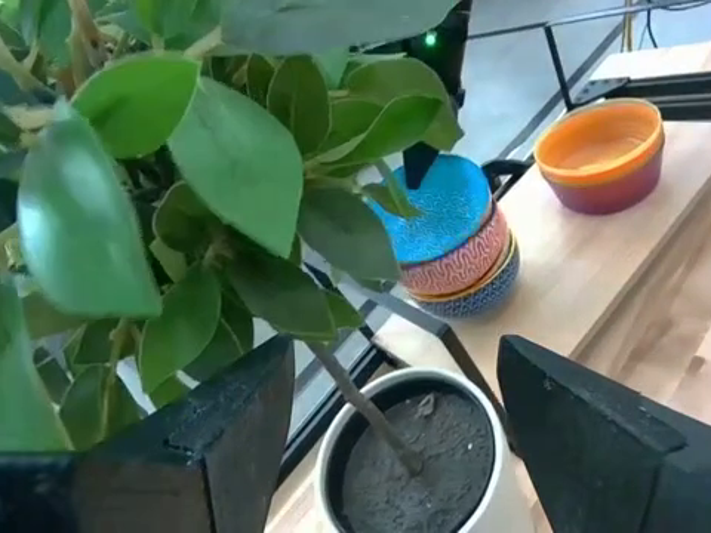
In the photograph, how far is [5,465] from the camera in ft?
0.113

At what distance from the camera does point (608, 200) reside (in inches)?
18.95

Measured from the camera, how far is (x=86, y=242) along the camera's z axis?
95 millimetres

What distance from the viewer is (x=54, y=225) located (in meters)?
0.095

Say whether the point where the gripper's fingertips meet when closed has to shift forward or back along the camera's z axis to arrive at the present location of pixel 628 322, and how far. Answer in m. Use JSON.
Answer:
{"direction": "forward", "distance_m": 0.341}

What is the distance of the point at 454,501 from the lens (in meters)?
0.290

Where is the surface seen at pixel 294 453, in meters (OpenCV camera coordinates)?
(-0.069, 0.211, 0.535)

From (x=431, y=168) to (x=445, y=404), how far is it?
22.6 centimetres

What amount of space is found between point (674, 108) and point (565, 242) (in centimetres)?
27.9

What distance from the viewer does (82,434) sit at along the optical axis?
0.442 ft

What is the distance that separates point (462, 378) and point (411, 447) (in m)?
0.059

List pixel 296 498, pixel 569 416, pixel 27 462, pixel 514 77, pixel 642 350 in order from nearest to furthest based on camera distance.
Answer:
1. pixel 27 462
2. pixel 569 416
3. pixel 642 350
4. pixel 296 498
5. pixel 514 77

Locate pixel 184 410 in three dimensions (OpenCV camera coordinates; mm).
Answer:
(-24, 21, 68)

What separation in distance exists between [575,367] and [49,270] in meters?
0.102

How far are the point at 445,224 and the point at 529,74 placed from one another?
3.062m

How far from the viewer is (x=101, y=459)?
0.038 metres

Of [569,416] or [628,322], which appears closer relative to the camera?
[569,416]

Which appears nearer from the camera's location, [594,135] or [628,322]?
[628,322]

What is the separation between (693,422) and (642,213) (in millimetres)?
478

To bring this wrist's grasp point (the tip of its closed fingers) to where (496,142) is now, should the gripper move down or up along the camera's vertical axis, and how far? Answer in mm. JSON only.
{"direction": "up", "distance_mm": 713}

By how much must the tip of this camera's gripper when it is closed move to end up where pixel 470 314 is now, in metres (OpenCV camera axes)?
(0.098, 0.025, 0.343)

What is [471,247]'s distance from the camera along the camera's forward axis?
0.406m

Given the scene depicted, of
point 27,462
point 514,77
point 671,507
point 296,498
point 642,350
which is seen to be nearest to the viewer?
point 27,462

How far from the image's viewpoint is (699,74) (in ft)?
2.065

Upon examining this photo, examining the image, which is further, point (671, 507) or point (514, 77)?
point (514, 77)

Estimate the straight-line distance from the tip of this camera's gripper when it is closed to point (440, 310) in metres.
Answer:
0.347

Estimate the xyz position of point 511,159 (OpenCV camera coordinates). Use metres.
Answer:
(0.220, -0.151, 0.677)
